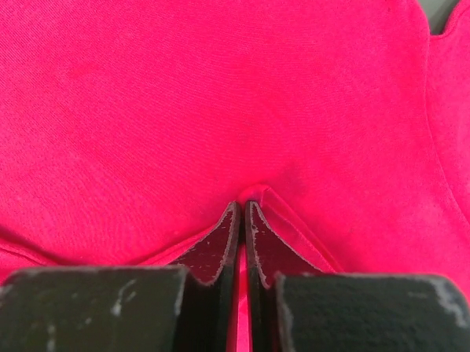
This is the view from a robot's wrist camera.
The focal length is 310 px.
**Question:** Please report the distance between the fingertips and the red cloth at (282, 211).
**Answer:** around 0.021 metres

